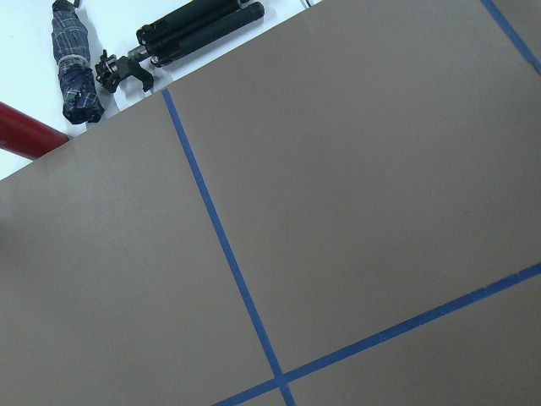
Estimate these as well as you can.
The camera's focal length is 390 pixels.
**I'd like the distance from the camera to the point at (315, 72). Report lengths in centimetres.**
48.9

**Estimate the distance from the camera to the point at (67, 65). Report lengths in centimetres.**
64.8

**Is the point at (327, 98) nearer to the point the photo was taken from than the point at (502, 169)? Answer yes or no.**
No

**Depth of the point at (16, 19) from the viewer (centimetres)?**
75.4

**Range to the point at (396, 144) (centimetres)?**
44.8

